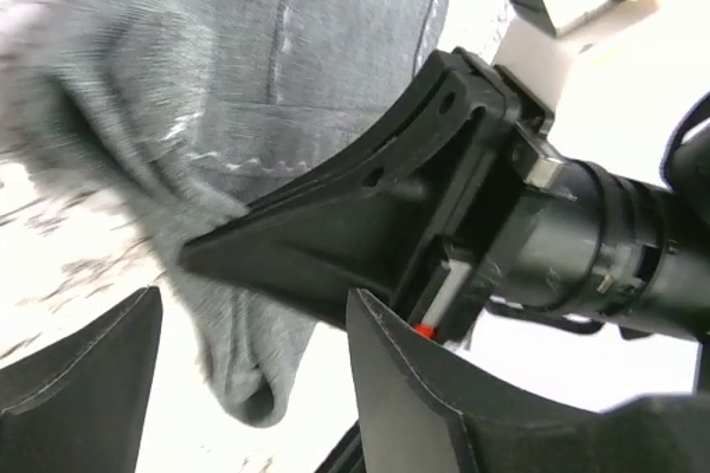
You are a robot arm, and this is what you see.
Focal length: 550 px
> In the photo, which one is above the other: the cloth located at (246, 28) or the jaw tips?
the cloth located at (246, 28)
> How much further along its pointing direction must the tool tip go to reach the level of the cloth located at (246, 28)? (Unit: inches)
4.8
